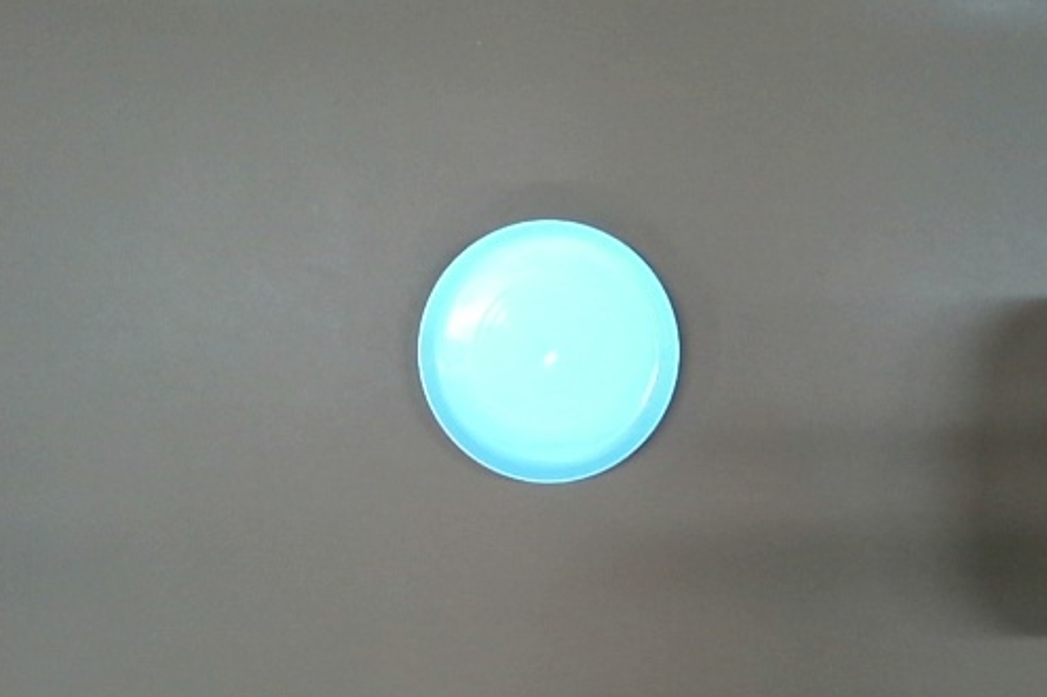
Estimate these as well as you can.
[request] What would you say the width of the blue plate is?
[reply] Approx. 7.3 inches.
